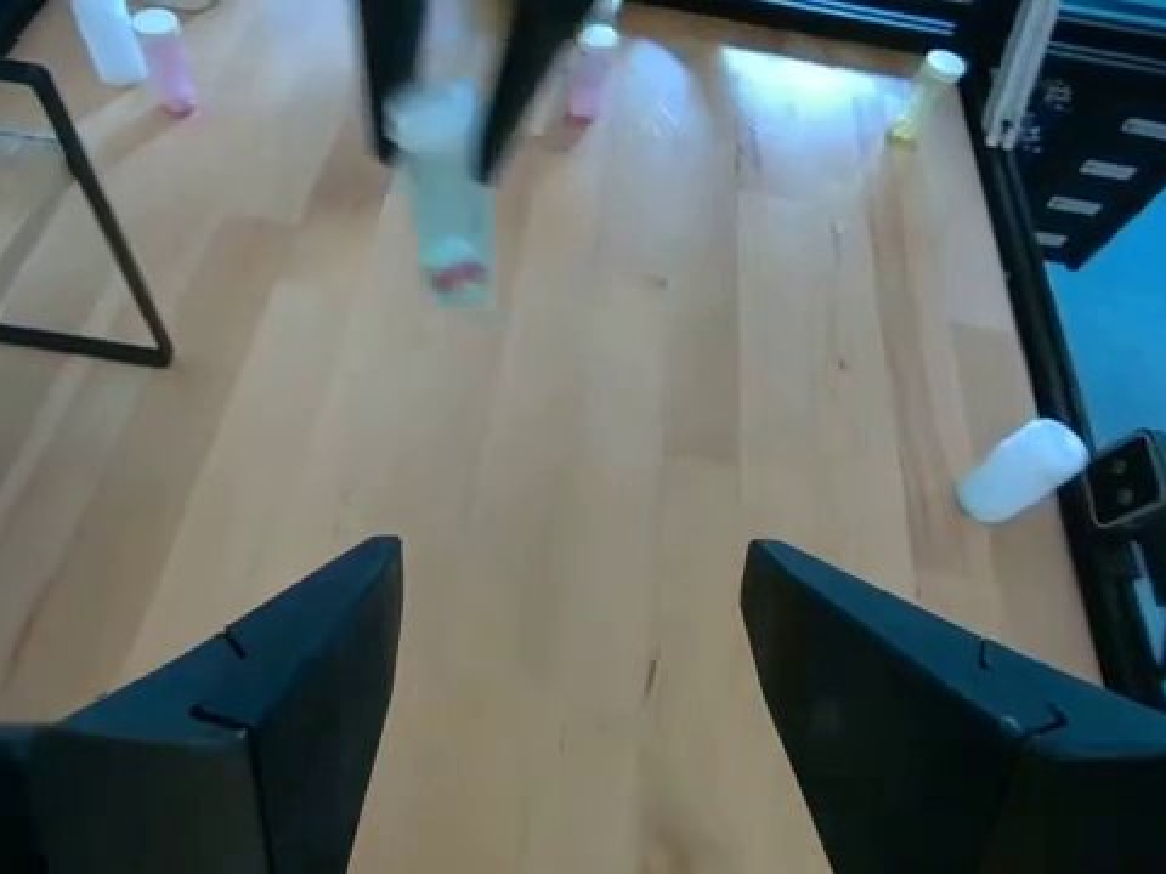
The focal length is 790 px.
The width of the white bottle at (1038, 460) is 1.4in.
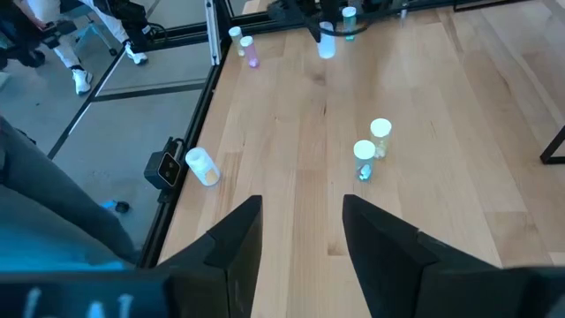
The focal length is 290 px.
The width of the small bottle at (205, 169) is 1.2in.
